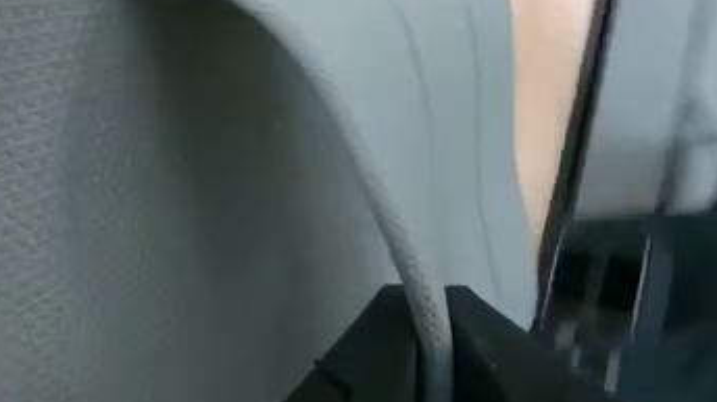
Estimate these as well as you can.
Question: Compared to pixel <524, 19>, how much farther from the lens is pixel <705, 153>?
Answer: 1734 mm

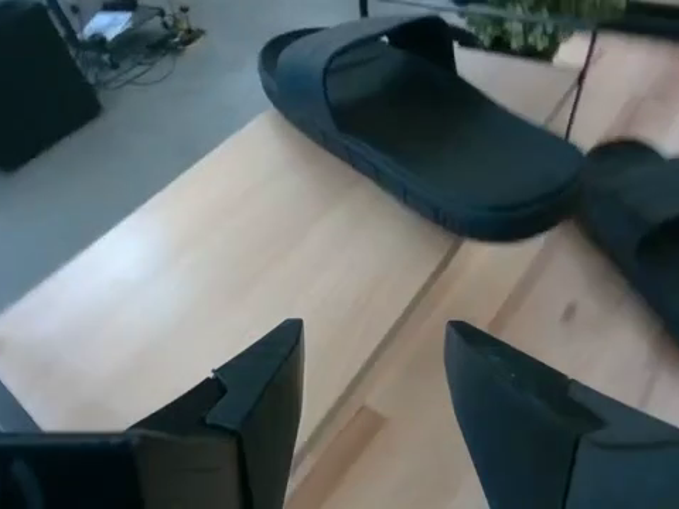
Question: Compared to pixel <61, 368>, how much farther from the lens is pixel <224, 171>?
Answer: 62 mm

